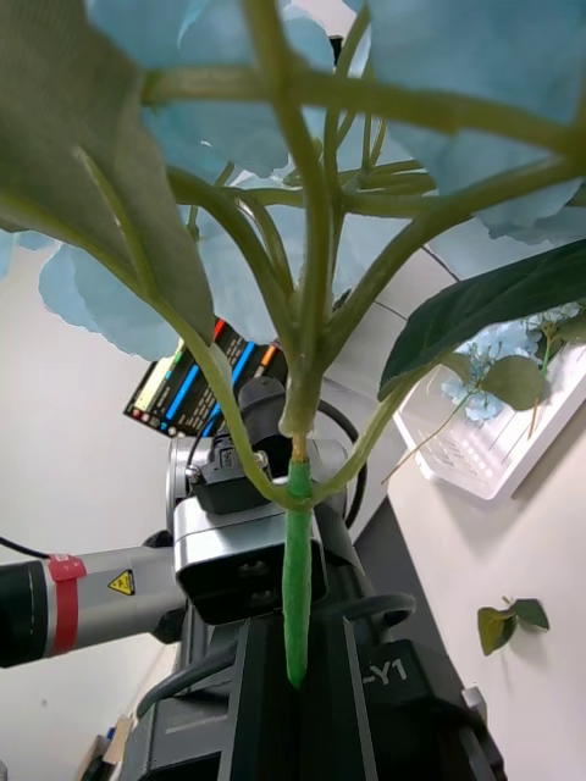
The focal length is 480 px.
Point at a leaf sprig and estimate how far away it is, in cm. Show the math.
Position in the image: (508, 622)
Endpoints: (479, 634), (542, 607)
Apparent span = √((542 - 479)² + (634 - 607)²) = 69 px
True span ≈ 7.7 cm
Distance = focal length · true span / apparent span = 480 · 7.7 / 69 = 53.6 cm
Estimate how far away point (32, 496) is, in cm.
252.0
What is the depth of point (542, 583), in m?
0.55
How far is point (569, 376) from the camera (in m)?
0.65
